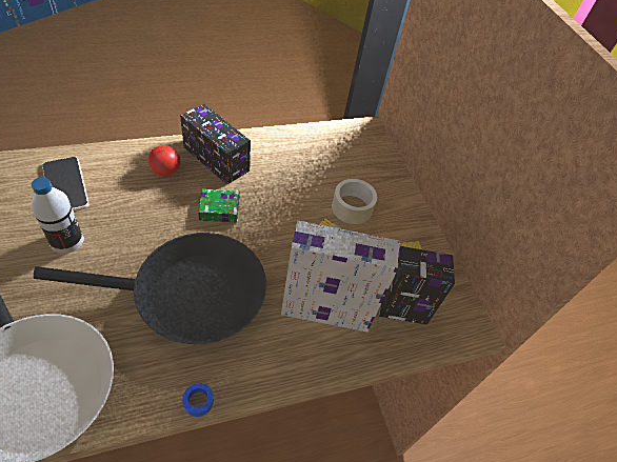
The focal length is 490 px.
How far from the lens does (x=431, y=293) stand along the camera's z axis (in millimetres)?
866

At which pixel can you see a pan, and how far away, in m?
(35, 381), 0.802 m

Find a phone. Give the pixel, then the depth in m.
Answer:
(67,180), 1.062 m

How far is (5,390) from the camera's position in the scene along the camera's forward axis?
0.787 metres

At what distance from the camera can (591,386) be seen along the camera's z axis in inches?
71.60

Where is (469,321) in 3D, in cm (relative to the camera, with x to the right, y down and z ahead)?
(32.2, 18.1, 97.3)

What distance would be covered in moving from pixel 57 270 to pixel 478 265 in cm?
80.0

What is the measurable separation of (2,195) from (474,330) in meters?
1.011

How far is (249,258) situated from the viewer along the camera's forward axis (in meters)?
0.964

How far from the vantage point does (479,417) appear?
5.569 ft

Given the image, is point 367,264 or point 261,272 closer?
point 367,264

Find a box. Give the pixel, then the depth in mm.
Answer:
[219, 205], 1041 mm

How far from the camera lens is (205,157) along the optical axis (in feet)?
3.675

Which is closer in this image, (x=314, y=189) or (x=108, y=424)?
(x=108, y=424)

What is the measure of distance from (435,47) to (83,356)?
0.908m

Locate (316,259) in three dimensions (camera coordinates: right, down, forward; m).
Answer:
(0.013, 0.045, 0.772)

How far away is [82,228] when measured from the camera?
999mm

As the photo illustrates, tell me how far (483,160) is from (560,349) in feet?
4.323

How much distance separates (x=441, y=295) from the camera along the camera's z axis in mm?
867

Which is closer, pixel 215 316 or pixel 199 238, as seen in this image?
pixel 215 316
